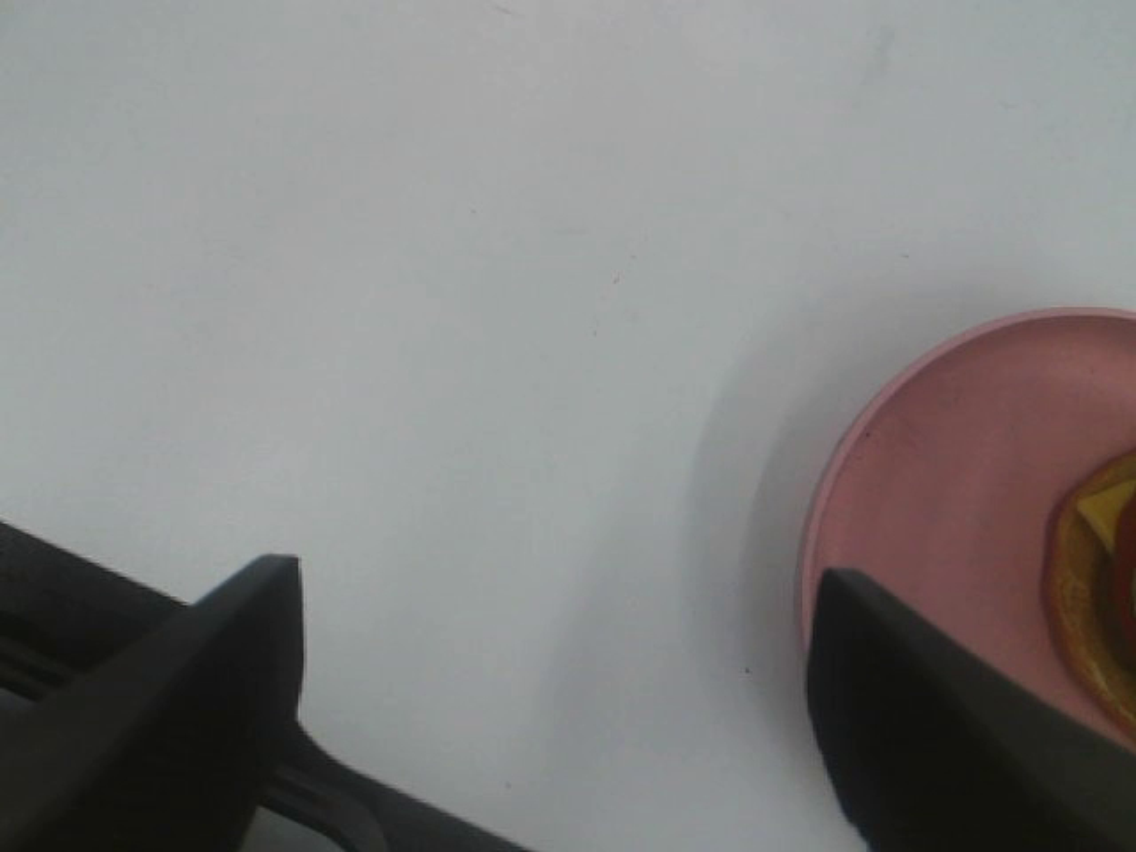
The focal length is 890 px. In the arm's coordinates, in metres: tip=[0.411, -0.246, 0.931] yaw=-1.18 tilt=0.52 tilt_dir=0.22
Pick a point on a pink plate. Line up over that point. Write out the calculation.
Pink plate: pixel (959, 481)
Spot straight below the gripper: (504, 567)
Gap right in the picture ≈ 0.158 m
Gap up in the picture ≈ 0.029 m
Picture right, in the arm's axes = (cos(yaw), sin(yaw)) = (cos(-1.18), sin(-1.18)) = (0.381, -0.925)
Picture up, in the arm's axes = (-sin(yaw), cos(yaw)) = (0.925, 0.381)
Move = gap right × picture right + gap up × picture up = 0.158 × (0.381, -0.925) + 0.029 × (0.925, 0.381) = (0.087, -0.135) m
Goal = tip + move = (0.411, -0.246) + (0.087, -0.135) = (0.498, -0.381) m
Length of the move = √(0.087² + (-0.135)²) = 0.161 m
Lined up before moving (within 0.02 m)? 0.161 ≥ 0.02, so no
